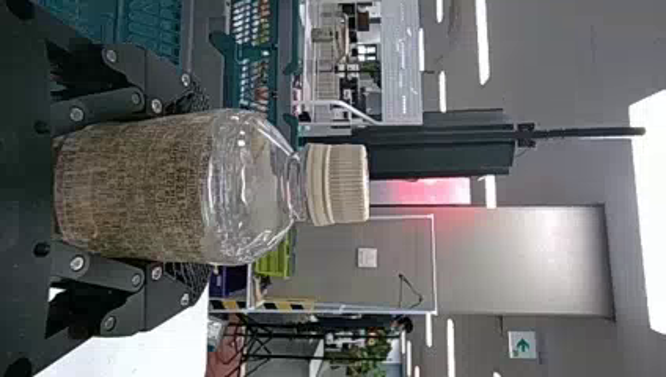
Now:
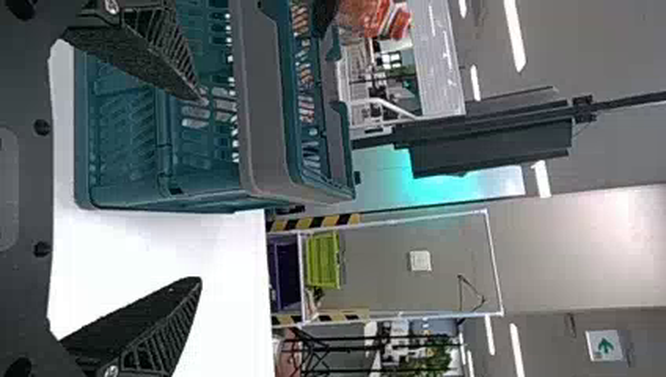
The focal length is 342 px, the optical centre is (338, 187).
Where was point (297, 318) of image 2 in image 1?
[242, 303]
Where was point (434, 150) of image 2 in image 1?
[389, 155]
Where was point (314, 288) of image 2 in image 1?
[262, 276]
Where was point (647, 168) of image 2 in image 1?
[577, 191]
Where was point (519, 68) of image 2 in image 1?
[482, 81]
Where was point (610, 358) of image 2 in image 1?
[525, 356]
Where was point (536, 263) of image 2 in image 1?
[472, 268]
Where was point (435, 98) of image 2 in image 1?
[396, 103]
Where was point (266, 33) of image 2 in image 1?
[212, 67]
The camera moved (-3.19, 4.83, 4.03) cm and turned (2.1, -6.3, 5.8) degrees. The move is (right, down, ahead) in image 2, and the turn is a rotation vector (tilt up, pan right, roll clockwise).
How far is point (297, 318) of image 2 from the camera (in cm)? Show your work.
Same point in image 1: (242, 303)
Lens distortion: small
Corrected for the turn = (242, 303) rotated by (-2.1, 6.3, -5.8) degrees = (293, 322)
Shift in x = 293 - 297 = -4 px, too small to triangulate
Depth: about 225.4 cm
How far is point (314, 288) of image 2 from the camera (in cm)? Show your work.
Same point in image 1: (262, 276)
Lens distortion: small
Corrected for the turn = (262, 276) rotated by (-2.1, 6.3, -5.8) degrees = (310, 293)
Shift in y = 293 - 288 = 5 px, too small to triangulate
Depth: about 208.4 cm
